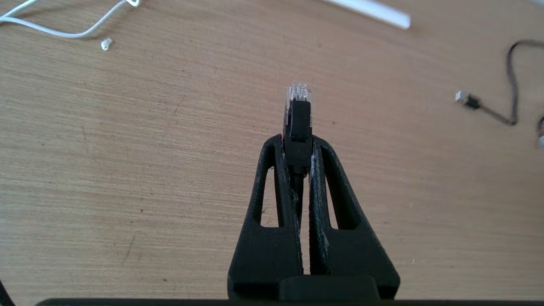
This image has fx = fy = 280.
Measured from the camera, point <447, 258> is 29.3 cm away.
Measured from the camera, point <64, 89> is 19.7 cm away.
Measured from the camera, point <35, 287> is 17.8 cm away.
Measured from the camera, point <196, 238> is 21.5 cm away.
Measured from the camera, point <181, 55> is 23.2 cm away.
